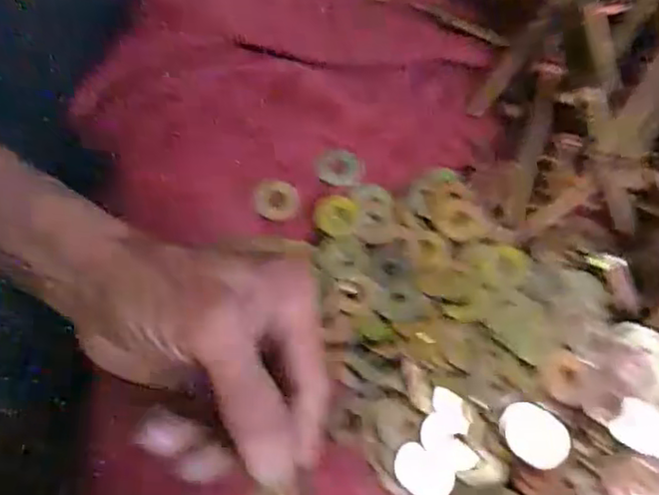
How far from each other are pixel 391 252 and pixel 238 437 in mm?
150

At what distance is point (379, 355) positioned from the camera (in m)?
0.335

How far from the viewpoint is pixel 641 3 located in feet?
1.183

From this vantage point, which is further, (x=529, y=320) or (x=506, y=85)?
(x=506, y=85)

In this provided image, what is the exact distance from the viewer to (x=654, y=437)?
1.069ft

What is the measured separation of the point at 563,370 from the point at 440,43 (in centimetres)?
21.2

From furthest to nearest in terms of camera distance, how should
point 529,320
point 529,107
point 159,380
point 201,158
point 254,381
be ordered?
point 201,158 → point 529,107 → point 529,320 → point 159,380 → point 254,381

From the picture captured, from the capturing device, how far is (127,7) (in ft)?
1.463

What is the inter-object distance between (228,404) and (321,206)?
5.90 inches

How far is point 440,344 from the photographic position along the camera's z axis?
0.330 meters

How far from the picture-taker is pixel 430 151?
0.398 m

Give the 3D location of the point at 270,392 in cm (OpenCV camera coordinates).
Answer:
(-2.2, 5.5, 24.7)

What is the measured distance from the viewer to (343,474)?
1.073 feet

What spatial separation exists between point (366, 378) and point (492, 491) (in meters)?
0.081

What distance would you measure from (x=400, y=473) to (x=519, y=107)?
221mm

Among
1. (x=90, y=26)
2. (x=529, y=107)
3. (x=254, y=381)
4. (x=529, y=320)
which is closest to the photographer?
(x=254, y=381)

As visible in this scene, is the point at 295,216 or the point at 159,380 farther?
the point at 295,216

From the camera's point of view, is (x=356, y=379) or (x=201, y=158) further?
(x=201, y=158)

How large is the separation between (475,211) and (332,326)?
0.104m

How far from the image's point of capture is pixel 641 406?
1.063 feet

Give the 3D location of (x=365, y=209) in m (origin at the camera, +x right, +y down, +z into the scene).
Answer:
(0.020, -0.022, 0.365)

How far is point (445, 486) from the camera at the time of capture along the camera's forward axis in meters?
0.318

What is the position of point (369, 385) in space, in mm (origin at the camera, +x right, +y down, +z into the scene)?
(21, 71, 334)
